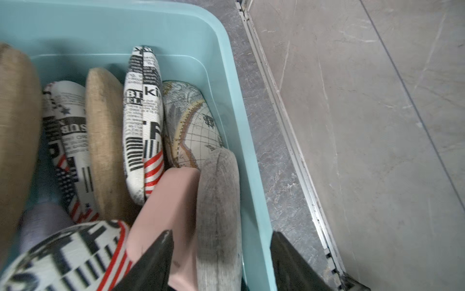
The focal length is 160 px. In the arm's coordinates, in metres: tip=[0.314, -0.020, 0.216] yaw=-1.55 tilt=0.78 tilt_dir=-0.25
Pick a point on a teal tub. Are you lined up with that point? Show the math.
Teal tub: pixel (73, 35)
Spot straight below the gripper: (220, 234)
Gap right in the image ≈ -0.140 m
Gap up in the image ≈ 0.163 m
Image right, in the arm's axes = (cos(yaw), sin(yaw)) = (cos(-1.55), sin(-1.55)) = (0.021, -1.000)
Image up, in the arm's axes = (-sin(yaw), cos(yaw)) = (1.000, 0.021)
Move = gap right × image right + gap up × image up = -0.140 × (0.021, -1.000) + 0.163 × (1.000, 0.021) = (0.160, 0.143) m
New position = tip + move = (0.314, -0.020) + (0.160, 0.143) = (0.474, 0.123) m
Length of the move = √(0.160² + 0.143²) = 0.215 m
Lined up (within 0.02 m)? 0.215 ≥ 0.02, so no
